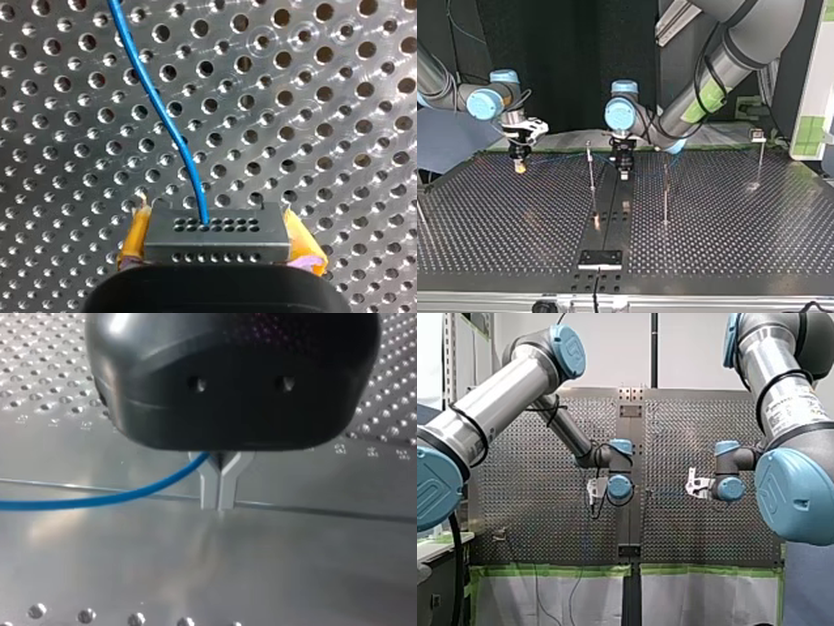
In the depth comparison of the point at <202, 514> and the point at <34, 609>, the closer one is the point at <34, 609>.
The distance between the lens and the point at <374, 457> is 25.2 centimeters.
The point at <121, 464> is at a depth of 22.3 centimeters.
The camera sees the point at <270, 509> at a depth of 21.0 centimeters.
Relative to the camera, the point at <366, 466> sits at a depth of 24.5 centimeters.
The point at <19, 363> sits 29.1 centimeters from the camera.
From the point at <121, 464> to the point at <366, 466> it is 14.6 centimeters.
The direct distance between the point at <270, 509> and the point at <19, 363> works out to 21.6 centimeters.
